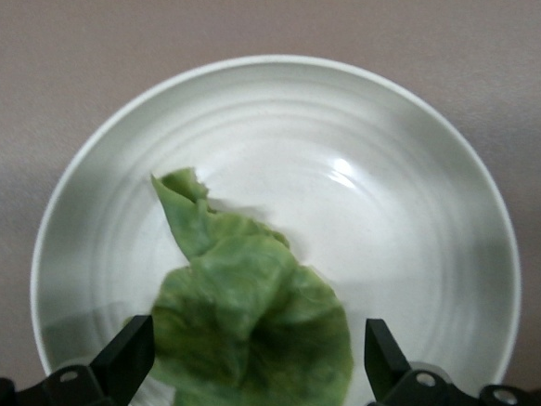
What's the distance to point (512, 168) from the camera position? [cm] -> 16 centimeters
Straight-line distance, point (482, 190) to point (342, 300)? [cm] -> 8 centimeters
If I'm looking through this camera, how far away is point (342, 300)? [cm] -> 17 centimeters
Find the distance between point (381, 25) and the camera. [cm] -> 16 centimeters
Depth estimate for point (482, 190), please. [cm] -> 15 centimeters
